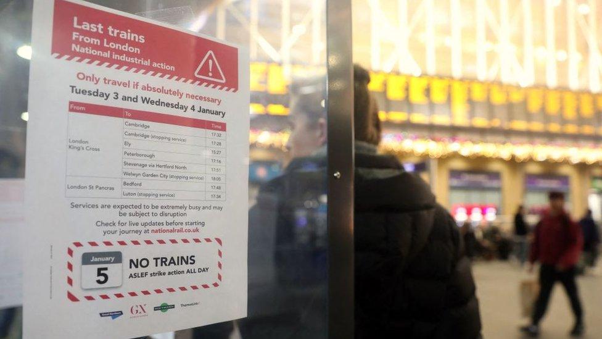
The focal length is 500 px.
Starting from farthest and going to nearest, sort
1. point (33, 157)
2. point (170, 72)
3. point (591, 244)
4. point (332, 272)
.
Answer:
point (591, 244)
point (332, 272)
point (170, 72)
point (33, 157)

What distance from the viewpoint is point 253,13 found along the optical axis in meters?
1.36

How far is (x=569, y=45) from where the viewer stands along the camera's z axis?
17.5m

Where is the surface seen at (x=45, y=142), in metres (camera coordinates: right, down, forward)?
(-0.49, -0.05, 0.94)

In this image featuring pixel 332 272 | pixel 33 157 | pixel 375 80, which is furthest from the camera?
pixel 375 80

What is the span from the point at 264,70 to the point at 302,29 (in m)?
0.18

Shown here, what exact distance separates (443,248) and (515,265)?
40.6 feet

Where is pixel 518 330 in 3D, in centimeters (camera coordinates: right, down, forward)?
(260, 191, 592)

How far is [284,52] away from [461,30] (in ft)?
53.7

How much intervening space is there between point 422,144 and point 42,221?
14232 mm

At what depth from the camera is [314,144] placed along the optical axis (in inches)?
54.3

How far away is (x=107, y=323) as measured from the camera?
1.02 m

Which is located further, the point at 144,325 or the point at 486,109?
the point at 486,109

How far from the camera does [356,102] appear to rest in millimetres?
1885

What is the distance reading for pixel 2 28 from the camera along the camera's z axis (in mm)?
963

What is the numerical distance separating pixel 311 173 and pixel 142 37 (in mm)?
570

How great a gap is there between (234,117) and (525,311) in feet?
18.8

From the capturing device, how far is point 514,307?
7.26 m

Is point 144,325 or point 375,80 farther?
point 375,80

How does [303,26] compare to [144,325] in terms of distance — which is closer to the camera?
[144,325]

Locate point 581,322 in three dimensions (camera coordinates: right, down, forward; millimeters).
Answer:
(3240, 1768, 5730)

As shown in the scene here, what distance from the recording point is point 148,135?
3.47 ft

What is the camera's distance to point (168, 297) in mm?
1080
